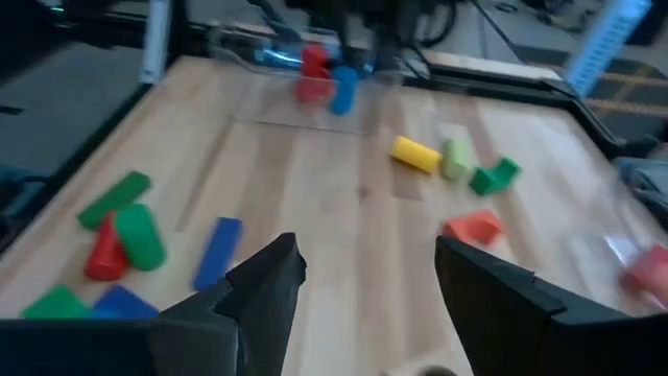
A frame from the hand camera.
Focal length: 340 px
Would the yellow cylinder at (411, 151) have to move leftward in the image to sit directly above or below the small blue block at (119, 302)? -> yes
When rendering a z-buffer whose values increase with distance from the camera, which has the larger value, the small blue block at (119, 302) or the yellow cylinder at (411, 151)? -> the yellow cylinder
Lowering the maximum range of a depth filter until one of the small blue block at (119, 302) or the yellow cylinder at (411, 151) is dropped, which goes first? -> the yellow cylinder
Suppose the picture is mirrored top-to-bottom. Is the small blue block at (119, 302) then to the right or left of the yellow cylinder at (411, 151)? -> left
